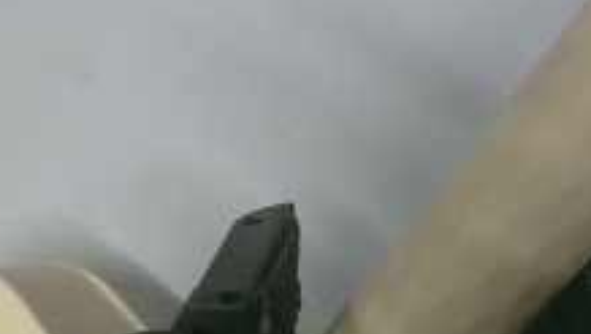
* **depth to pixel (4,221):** 150mm.
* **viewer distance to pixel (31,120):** 161mm.
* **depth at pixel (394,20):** 157mm.
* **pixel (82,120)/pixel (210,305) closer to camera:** Pixel (210,305).
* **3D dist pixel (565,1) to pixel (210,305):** 129mm.
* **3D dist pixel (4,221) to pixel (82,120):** 31mm.
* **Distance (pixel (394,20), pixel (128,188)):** 80mm.
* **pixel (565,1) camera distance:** 153mm.
